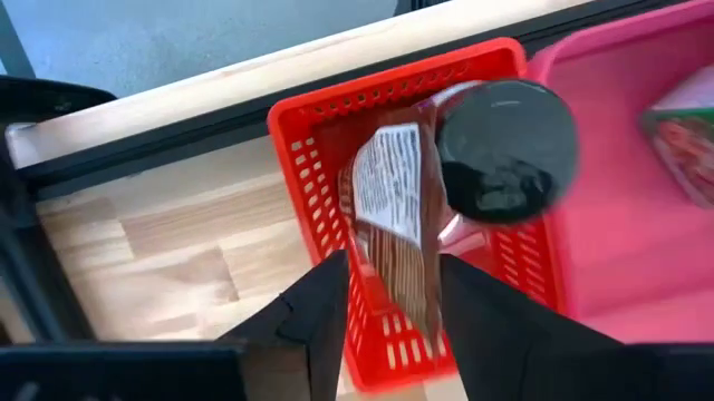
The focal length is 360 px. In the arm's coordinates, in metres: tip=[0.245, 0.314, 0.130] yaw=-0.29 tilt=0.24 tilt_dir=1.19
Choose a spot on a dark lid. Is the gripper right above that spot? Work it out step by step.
Dark lid: at (508, 150)
Where the gripper would land: (386, 248)
Offset right in the image ~ 0.032 m
Offset up in the image ~ 0.035 m
Image right, in the arm's axes = (cos(yaw), sin(yaw)) = (cos(-0.29), sin(-0.29)) = (0.958, -0.286)
Image up, in the arm's axes = (-sin(yaw), cos(yaw)) = (0.286, 0.958)
Move = offset right * image right + offset up * image up = 0.032 * (0.958, -0.286) + 0.035 * (0.286, 0.958) = (0.041, 0.024) m
Goal = tip + move = (0.245, 0.314) + (0.041, 0.024) = (0.286, 0.338) m
Distance to move = sqrt(0.041**2 + 0.024**2) = 0.048 m
Lined up (within 0.02 m)? 0.048 >= 0.02, so no
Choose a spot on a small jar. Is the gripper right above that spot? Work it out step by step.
Small jar: at (450, 187)
Where the gripper would land: (386, 248)
Offset right in the image ~ 0.017 m
Offset up in the image ~ 0.024 m
Image right, in the arm's axes = (cos(yaw), sin(yaw)) = (cos(-0.29), sin(-0.29)) = (0.958, -0.286)
Image up, in the arm's axes = (-sin(yaw), cos(yaw)) = (0.286, 0.958)
Move = offset right * image right + offset up * image up = 0.017 * (0.958, -0.286) + 0.024 * (0.286, 0.958) = (0.023, 0.018) m
Goal = tip + move = (0.245, 0.314) + (0.023, 0.018) = (0.268, 0.332) m
Distance to move = sqrt(0.023**2 + 0.018**2) = 0.029 m
Lined up (within 0.02 m)? 0.029 >= 0.02, so no
